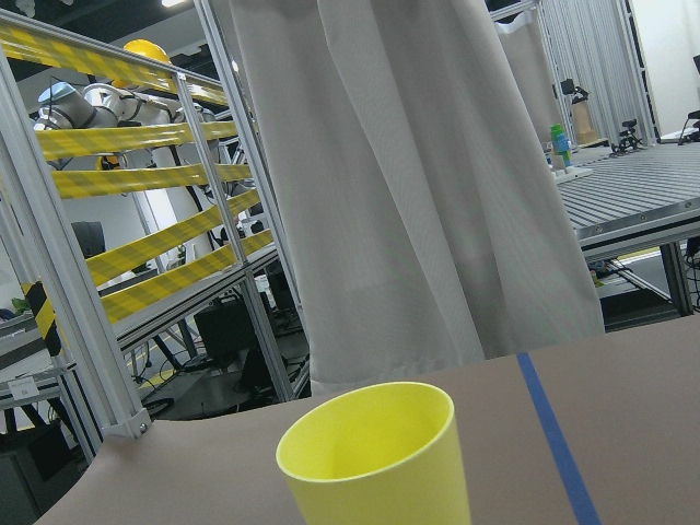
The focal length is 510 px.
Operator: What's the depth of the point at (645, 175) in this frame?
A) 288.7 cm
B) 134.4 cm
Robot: B)
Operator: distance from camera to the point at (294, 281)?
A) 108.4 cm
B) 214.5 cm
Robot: A)
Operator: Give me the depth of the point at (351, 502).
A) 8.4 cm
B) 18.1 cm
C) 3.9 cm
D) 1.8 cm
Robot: B)
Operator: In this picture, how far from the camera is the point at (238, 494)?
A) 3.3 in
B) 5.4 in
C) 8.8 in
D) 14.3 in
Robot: D)
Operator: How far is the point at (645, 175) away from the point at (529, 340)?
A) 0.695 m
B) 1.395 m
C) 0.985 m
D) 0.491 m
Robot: A)
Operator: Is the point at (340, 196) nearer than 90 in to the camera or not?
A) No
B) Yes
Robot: B)
